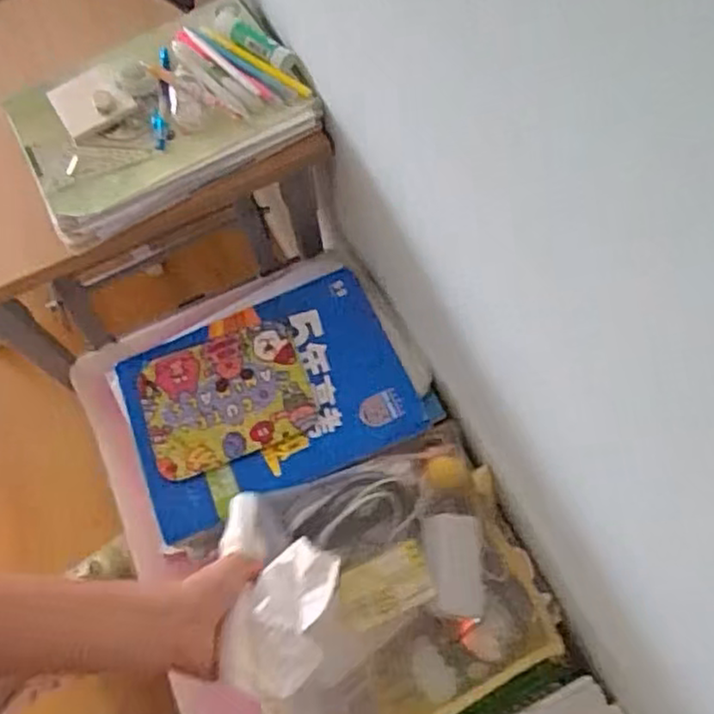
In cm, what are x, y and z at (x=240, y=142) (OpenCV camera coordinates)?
(-11.9, -22.3, 67.0)

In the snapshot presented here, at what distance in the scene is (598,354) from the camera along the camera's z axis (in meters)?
0.78

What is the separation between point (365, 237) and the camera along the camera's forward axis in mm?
849

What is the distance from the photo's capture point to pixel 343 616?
637 mm

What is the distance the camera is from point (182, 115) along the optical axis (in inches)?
27.21

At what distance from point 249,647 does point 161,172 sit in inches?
17.09

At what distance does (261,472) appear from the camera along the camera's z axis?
746 millimetres

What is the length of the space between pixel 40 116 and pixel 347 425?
1.558ft

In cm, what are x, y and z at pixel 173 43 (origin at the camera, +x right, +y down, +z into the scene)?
(-20.9, -36.0, 72.8)

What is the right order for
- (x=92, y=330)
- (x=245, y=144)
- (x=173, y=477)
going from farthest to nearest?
(x=92, y=330) > (x=173, y=477) > (x=245, y=144)

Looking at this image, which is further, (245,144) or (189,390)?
(189,390)

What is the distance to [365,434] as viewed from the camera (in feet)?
2.47

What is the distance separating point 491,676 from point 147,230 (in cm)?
55.4

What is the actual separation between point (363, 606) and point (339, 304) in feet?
1.09

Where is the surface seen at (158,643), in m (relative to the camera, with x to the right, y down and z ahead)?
(-0.130, 0.180, 0.477)

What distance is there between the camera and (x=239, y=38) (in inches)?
27.66

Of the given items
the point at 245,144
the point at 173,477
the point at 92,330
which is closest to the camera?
the point at 245,144

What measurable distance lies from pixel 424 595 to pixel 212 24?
0.64 metres

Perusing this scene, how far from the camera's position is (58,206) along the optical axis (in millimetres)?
659

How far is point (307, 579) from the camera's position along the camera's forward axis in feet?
1.80

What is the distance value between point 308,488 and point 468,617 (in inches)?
7.79
